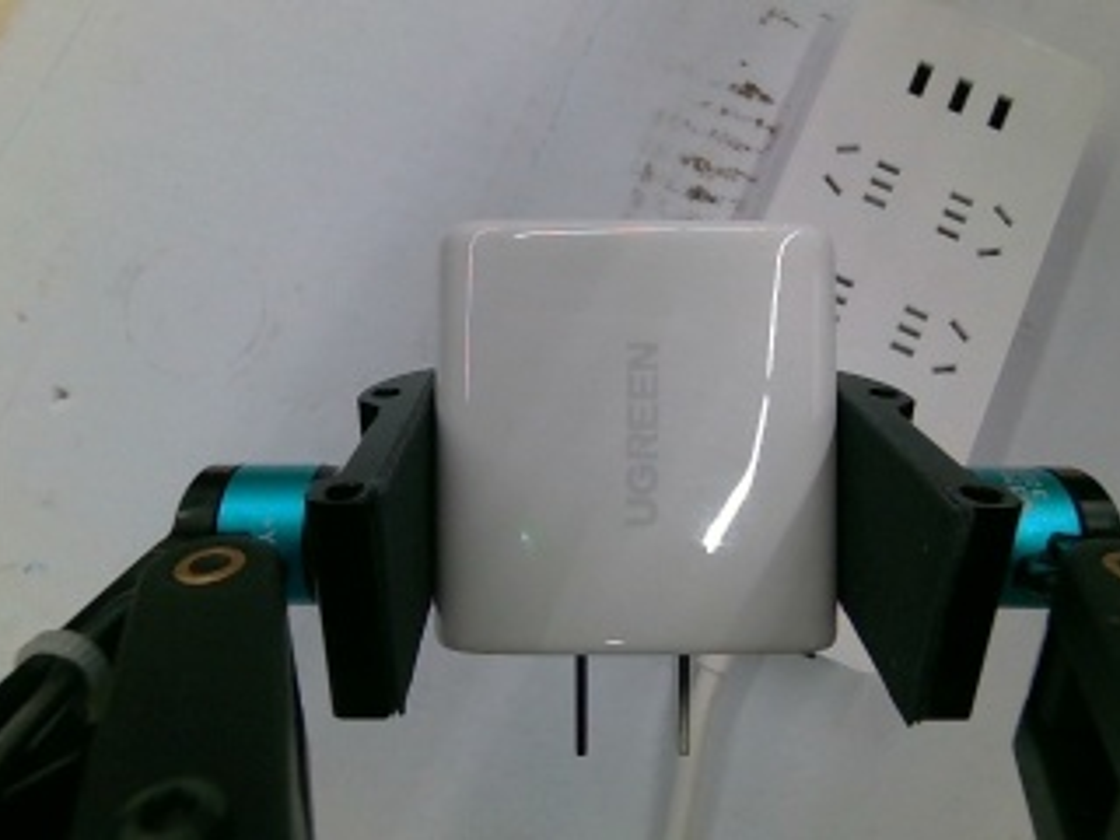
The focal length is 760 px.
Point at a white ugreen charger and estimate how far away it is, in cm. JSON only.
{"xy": [635, 376], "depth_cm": 7.8}
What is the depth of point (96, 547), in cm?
25.1
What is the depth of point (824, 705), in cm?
24.4
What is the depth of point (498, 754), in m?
0.241
